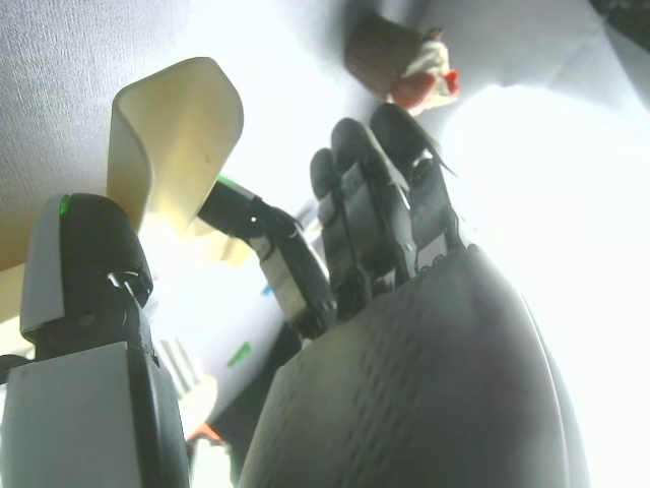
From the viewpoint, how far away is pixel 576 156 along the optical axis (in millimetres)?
267

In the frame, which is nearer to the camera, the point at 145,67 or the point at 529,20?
the point at 145,67

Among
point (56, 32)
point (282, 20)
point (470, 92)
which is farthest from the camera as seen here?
point (470, 92)

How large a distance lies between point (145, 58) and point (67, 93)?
32mm

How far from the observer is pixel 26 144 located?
116 mm

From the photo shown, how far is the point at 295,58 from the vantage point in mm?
198

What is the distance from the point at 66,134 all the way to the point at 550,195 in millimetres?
349

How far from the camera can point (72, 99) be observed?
11.9 cm

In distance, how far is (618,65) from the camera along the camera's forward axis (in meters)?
0.22

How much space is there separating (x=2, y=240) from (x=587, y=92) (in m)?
0.35

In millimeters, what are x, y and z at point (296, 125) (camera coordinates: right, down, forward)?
(-36, -95, 246)

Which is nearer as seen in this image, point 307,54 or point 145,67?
point 145,67

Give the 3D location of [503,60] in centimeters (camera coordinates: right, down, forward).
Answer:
(12.5, -15.1, 25.6)

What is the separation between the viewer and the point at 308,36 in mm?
193

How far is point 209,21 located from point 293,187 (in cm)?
17.6

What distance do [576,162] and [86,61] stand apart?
323mm

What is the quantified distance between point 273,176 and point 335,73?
91mm

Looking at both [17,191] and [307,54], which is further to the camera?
[307,54]

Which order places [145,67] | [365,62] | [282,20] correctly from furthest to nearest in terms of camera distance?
[365,62]
[282,20]
[145,67]

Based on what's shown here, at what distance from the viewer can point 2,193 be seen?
0.12 meters

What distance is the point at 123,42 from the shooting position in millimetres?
120

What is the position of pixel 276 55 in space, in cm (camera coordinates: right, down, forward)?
(-3.8, -11.1, 18.5)

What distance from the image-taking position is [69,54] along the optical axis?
0.11 m
